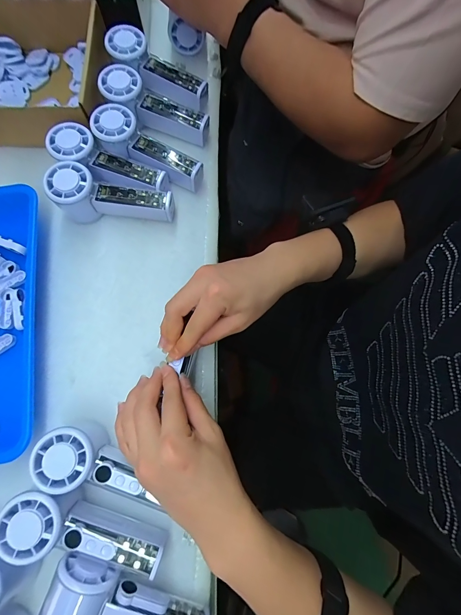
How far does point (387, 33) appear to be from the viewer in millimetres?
270

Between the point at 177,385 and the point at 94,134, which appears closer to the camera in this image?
the point at 177,385

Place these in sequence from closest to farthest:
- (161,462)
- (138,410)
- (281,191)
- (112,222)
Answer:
(161,462) < (138,410) < (112,222) < (281,191)

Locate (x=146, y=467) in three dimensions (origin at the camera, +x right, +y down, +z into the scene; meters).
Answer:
(-0.067, 0.129, 0.228)

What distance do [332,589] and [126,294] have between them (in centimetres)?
37.1

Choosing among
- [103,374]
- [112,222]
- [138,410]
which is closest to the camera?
[138,410]

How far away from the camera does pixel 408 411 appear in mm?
267

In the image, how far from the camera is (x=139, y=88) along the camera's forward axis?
0.390m

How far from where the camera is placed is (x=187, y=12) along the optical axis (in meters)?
0.374

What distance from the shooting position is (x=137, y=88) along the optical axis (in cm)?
38.9

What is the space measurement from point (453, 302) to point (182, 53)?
0.555 metres

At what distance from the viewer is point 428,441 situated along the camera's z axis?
0.240 meters

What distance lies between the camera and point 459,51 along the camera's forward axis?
10.15 inches

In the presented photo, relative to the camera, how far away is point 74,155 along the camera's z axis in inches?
14.28

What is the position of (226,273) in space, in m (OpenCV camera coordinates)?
(-0.004, -0.034, 0.280)

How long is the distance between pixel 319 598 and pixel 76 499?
9.84 inches

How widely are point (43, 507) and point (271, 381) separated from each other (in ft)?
1.107

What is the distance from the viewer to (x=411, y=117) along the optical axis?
30.9 cm

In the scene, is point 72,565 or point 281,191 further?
point 281,191

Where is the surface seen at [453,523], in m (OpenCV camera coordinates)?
(0.167, 0.161, 0.212)

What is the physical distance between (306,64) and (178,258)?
269 millimetres

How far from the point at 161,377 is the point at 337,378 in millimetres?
244

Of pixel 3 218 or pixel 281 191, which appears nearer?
pixel 3 218
